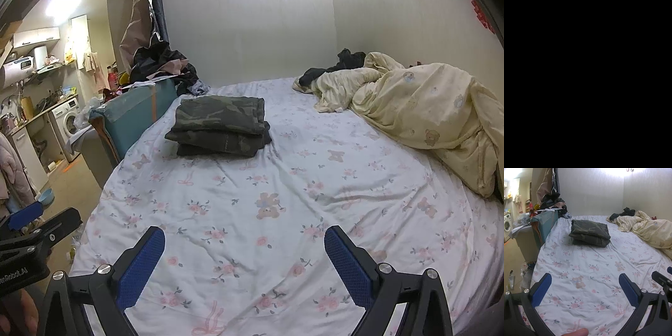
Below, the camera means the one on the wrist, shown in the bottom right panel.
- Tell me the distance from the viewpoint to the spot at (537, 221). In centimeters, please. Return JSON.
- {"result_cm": 39.3}
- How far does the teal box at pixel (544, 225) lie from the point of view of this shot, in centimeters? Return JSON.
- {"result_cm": 49.2}
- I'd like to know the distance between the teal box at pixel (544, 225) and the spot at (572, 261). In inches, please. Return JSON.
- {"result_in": 13.7}
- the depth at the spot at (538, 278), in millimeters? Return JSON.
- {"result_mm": 283}
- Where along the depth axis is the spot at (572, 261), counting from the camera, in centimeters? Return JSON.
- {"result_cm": 41.3}
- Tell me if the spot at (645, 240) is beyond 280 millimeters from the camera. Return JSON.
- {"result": true}
